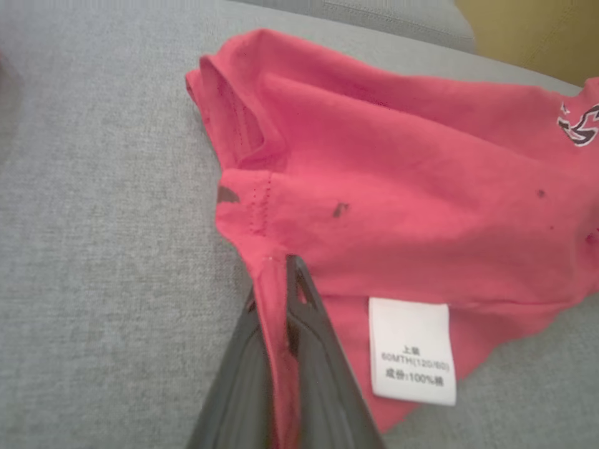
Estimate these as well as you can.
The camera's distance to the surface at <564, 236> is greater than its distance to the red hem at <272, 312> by 0.028 m.
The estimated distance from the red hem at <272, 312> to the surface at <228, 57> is 0.100 m.
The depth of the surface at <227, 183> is 0.103 m.
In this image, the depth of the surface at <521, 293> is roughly 0.109 m.
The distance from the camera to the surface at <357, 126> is 0.116 m.
